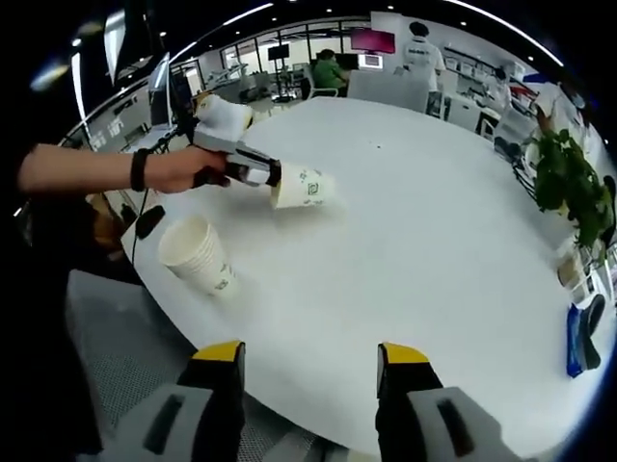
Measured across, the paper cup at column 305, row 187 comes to 59 millimetres.
